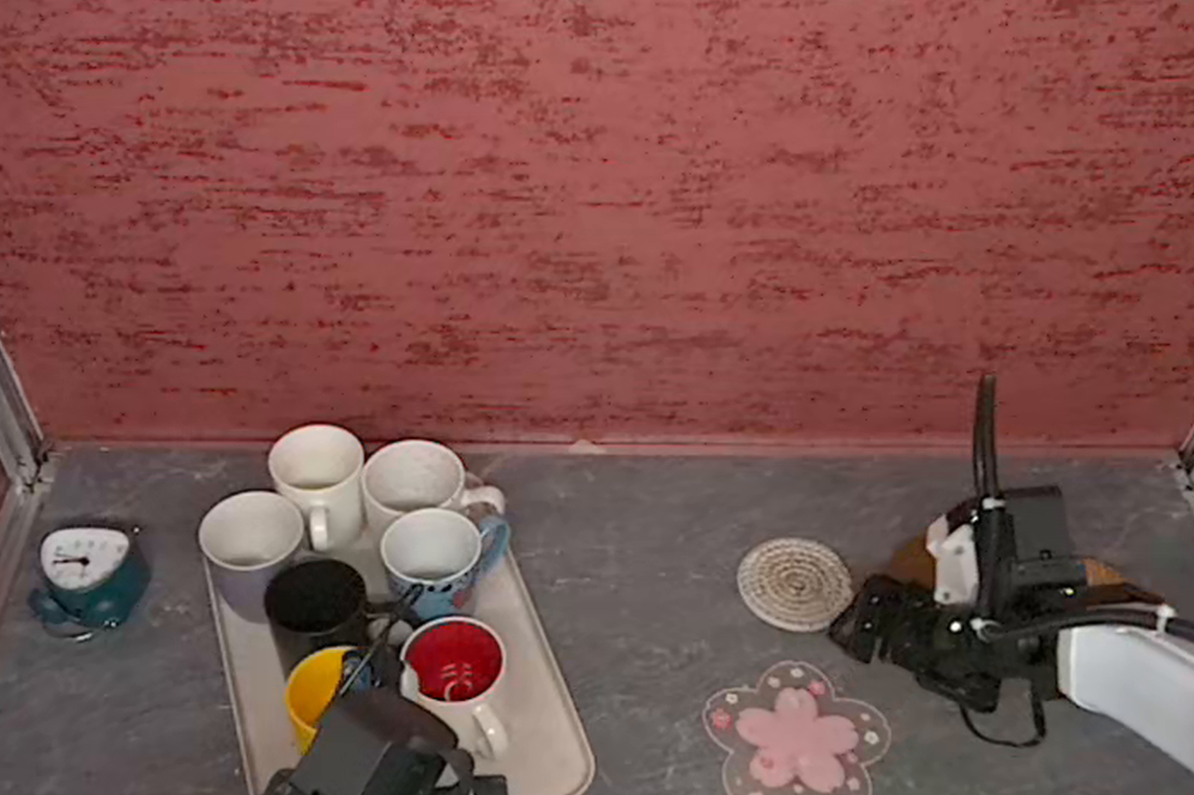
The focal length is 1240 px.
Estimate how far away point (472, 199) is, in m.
1.041
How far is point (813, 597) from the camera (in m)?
1.116
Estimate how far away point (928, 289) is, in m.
1.112
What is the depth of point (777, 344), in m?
1.164
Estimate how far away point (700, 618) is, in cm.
112.1
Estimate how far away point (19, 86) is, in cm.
97.6
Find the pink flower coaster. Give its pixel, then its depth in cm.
(791, 739), 103.1 cm
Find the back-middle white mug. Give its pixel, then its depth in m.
(320, 467), 1.124 m
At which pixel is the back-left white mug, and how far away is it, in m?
(247, 534), 1.078 m
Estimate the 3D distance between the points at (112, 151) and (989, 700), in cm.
82.4
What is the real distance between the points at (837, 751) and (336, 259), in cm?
60.4
